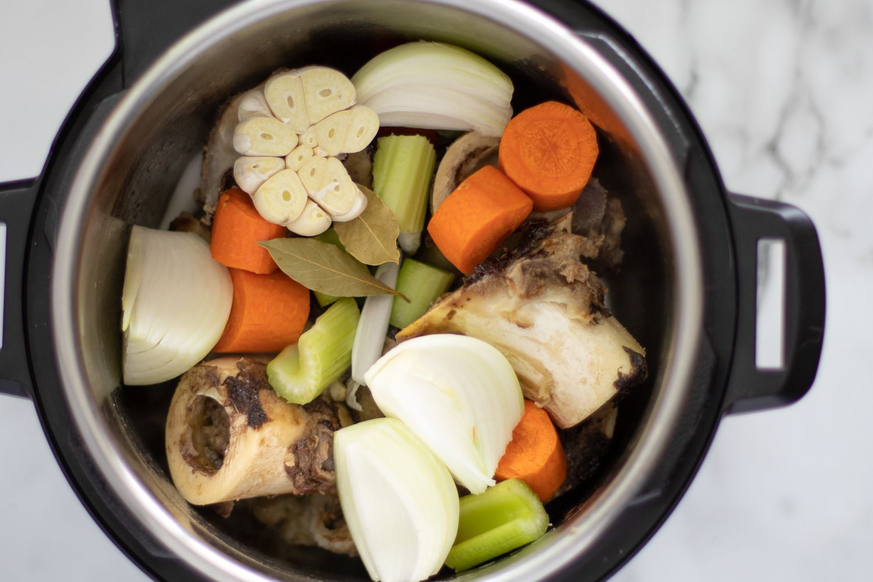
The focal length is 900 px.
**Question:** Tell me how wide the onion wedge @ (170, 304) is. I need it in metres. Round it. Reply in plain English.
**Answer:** The physical width of the onion wedge @ (170, 304) comes out to 0.04 m.

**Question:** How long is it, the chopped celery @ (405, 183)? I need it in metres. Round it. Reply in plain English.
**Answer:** In the real world, the longest dimension of the chopped celery @ (405, 183) is about 0.05 m.

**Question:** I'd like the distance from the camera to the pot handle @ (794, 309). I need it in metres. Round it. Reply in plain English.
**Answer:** Looking through the camera, the pot handle @ (794, 309) is about 0.33 m away.

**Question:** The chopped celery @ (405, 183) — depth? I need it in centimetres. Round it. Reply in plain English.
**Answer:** The z-distance from the camera to the chopped celery @ (405, 183) is 38 cm.

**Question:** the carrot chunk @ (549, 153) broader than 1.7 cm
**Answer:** Yes

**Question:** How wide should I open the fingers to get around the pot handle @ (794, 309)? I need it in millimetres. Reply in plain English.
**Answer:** The span of the pot handle @ (794, 309) from edge to edge is 31 mm.

